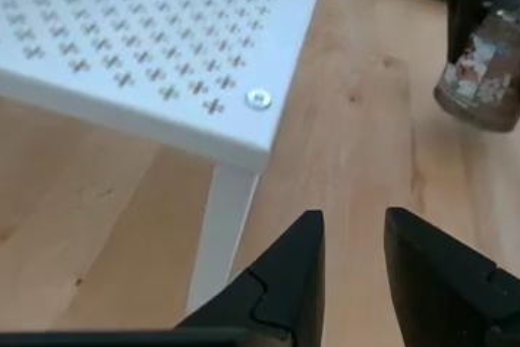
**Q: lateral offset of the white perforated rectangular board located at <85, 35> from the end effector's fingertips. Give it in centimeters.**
Left by 9.2 cm.

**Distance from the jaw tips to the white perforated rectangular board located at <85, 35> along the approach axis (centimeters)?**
About 8.1 cm.

